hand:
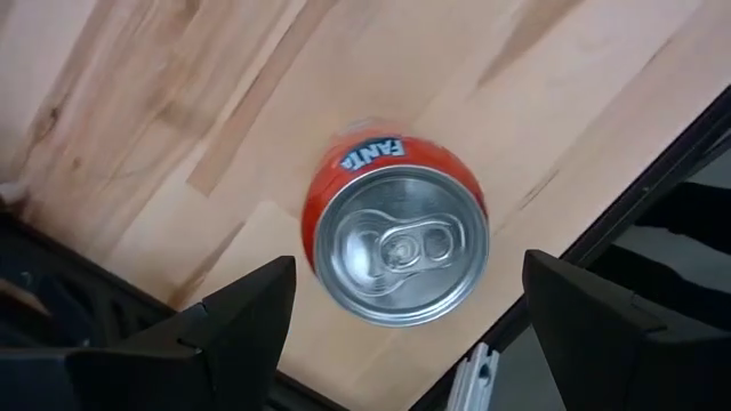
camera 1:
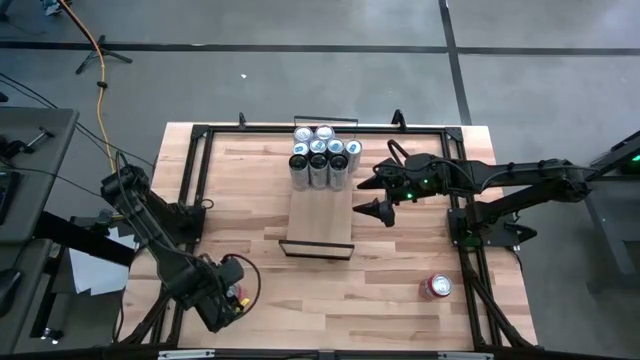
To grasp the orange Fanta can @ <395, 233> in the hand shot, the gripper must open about 0.062 metres.
